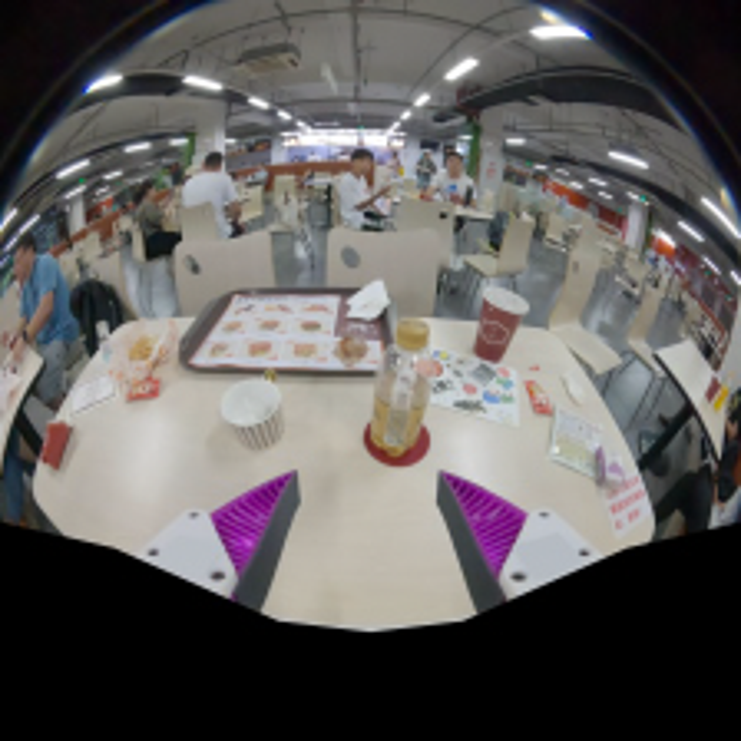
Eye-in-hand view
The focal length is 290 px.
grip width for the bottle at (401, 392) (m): 0.048
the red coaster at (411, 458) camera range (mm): 360
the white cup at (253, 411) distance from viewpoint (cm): 38.1
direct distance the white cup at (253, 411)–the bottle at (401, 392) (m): 0.228
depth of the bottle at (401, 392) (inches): 10.7
